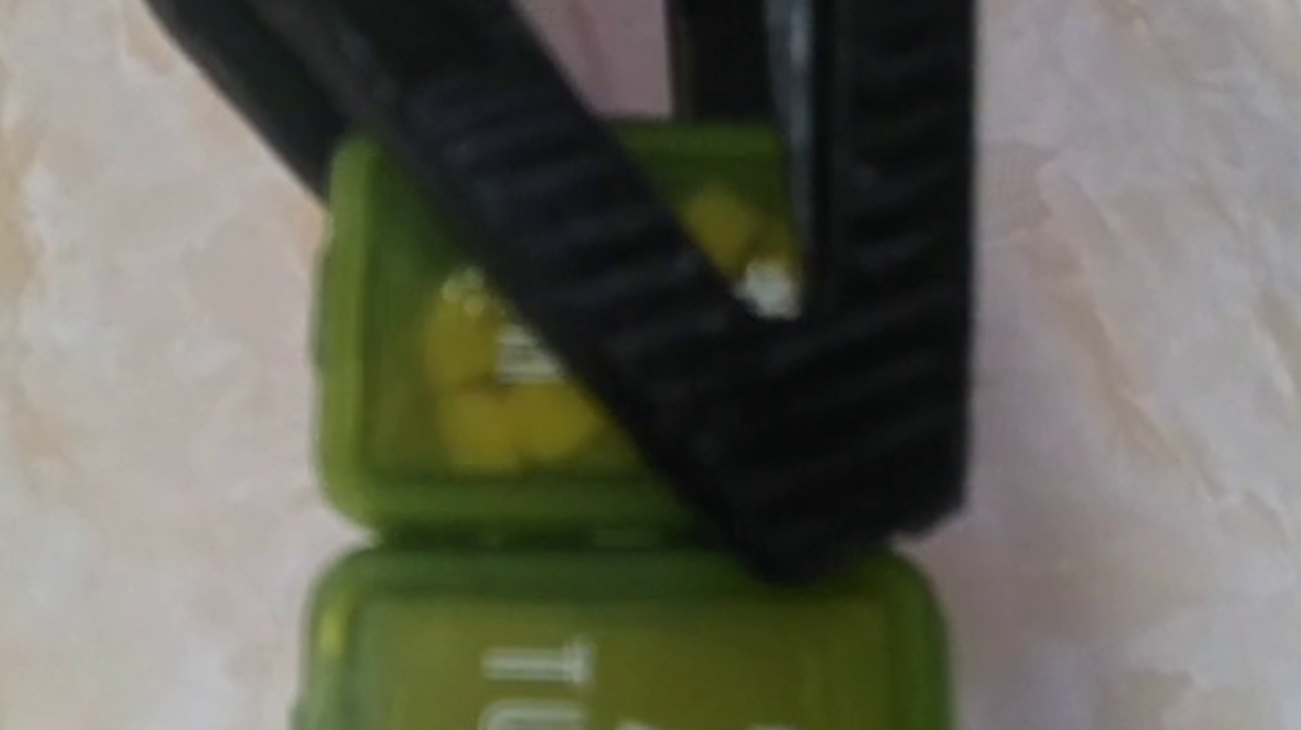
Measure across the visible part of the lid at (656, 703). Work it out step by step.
Real size ≈ 3.8 cm
Edges: (300, 703), (948, 703)
Apparent size = 948 - 300 = 648 px
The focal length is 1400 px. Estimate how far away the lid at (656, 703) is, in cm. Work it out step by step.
Distance = focal length · real size / apparent size = 1400 · 3.8 / 648 = 8.2 cm
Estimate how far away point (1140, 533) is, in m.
0.242
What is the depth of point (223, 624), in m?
0.192
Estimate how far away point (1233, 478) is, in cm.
25.4
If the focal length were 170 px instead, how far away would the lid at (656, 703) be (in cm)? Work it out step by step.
Distance = focal length · real size / apparent size = 170 · 3.8 / 648 = 1.0 cm
